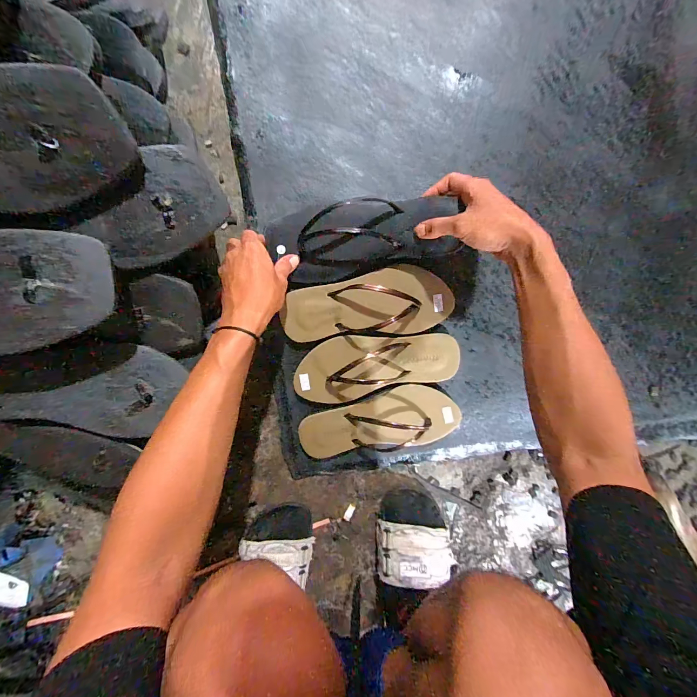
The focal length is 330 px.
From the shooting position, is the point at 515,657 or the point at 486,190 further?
the point at 486,190

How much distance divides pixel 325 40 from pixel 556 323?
45.6cm

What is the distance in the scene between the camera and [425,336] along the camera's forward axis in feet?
1.551

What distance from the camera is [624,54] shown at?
0.432m

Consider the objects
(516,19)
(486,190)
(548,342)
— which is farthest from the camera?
(516,19)

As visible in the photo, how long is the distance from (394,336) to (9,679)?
2.649 feet

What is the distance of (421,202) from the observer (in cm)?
41.4

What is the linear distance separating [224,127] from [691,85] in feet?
2.061

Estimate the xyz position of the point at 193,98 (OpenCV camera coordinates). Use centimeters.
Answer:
(-20.2, -32.6, 43.6)

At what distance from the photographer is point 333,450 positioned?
0.516 metres

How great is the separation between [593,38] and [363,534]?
772 millimetres

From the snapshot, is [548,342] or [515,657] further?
[548,342]

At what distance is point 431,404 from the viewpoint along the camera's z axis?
49.5 cm

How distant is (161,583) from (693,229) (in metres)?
0.759

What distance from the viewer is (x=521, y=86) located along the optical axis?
0.433m

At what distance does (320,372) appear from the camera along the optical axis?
47.8cm

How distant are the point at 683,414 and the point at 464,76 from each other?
0.578m

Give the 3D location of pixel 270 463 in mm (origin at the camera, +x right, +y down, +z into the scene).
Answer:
(-122, 180, 524)

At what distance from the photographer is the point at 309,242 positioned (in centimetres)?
43.1

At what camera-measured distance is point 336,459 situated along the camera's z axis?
0.530 meters

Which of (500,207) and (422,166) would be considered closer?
(500,207)

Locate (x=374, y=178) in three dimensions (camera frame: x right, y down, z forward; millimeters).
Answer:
(35, -230, 451)

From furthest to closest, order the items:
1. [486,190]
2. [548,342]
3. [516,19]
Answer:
1. [516,19]
2. [486,190]
3. [548,342]
